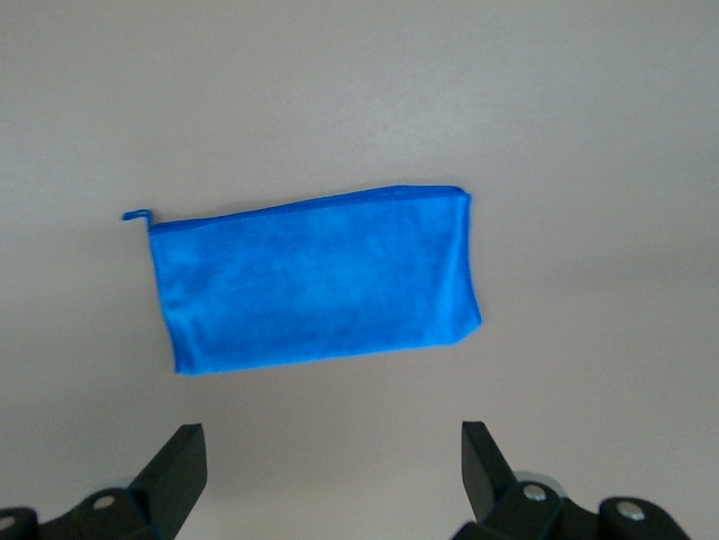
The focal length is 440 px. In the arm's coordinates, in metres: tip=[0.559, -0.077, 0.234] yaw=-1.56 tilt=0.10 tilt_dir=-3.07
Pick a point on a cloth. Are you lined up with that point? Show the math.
Cloth: at (361, 272)
Going straight down, the gripper lands at: (346, 281)
Offset right in the image ≈ 0.013 m
Offset up in the image ≈ 0.008 m
Image right, in the arm's axes = (cos(yaw), sin(yaw)) = (cos(-1.56), sin(-1.56)) = (0.011, -1.000)
Image up, in the arm's axes = (-sin(yaw), cos(yaw)) = (1.000, 0.011)
Move = offset right × image right + offset up × image up = 0.013 × (0.011, -1.000) + 0.008 × (1.000, 0.011) = (0.008, -0.013) m
New position = tip + move = (0.559, -0.077) + (0.008, -0.013) = (0.567, -0.090) m
Distance to move = √(0.008² + (-0.013)²) = 0.015 m
Lined up (within 0.02 m)? 0.015 < 0.02, so yes
